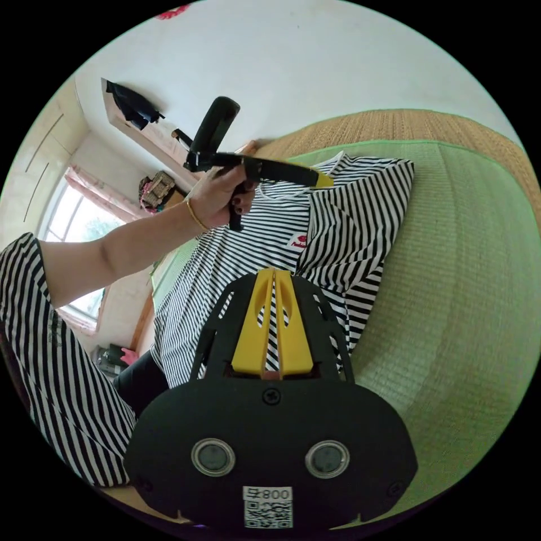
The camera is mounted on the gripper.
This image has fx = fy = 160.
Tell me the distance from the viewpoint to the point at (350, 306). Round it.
Approx. 0.19 m
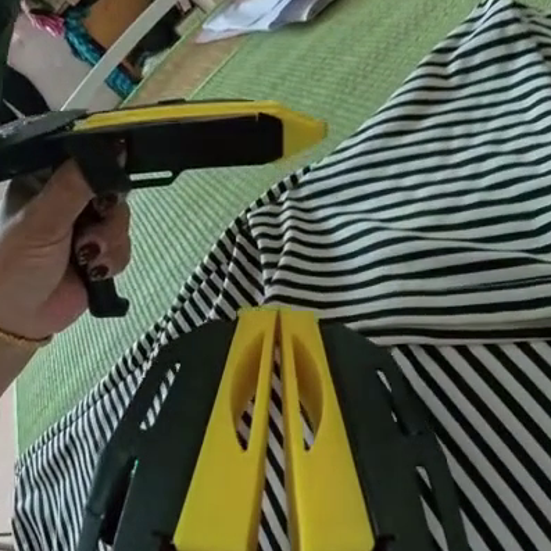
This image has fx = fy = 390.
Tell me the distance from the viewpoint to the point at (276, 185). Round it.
Approx. 0.34 m
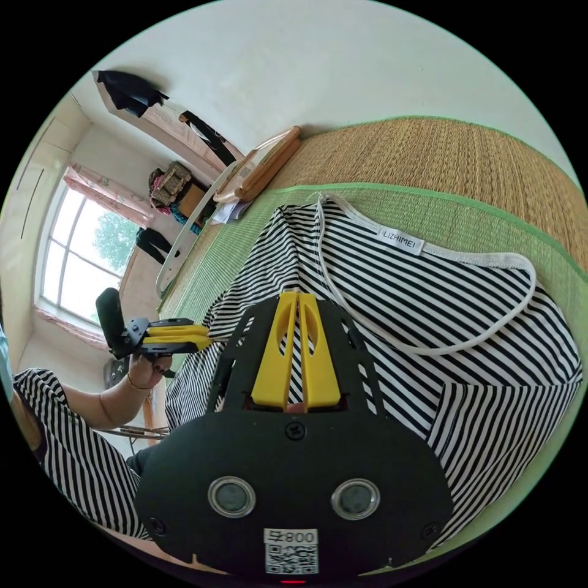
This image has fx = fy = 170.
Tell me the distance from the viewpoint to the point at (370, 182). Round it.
Approx. 0.27 m
